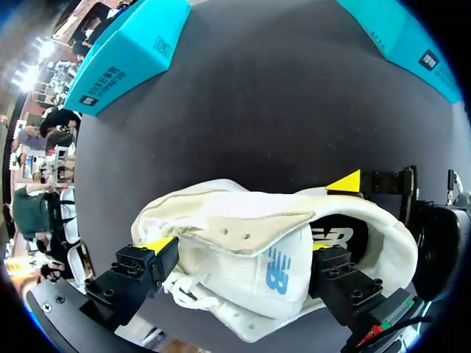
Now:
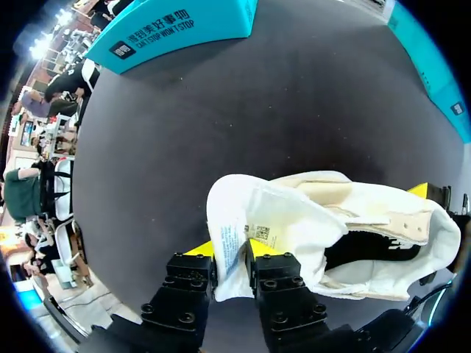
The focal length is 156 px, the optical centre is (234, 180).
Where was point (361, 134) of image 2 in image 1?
[259, 134]
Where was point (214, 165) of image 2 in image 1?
[148, 187]
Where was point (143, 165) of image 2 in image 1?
[114, 190]
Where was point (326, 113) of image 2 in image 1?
[218, 125]
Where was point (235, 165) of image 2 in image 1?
[158, 185]
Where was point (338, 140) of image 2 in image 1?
[231, 147]
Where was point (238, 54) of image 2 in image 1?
[159, 89]
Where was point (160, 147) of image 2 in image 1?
[121, 177]
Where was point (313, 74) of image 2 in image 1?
[211, 88]
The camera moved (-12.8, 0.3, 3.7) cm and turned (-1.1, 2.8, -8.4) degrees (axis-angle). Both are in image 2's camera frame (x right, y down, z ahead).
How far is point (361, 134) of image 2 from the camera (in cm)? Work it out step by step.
Same point in image 1: (259, 134)
Lens distortion: too large to triangulate
Depth by eye ≈ 13.7 cm
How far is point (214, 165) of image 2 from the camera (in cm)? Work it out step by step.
Same point in image 1: (148, 187)
Lens distortion: too large to triangulate
Depth by eye ≈ 18.4 cm
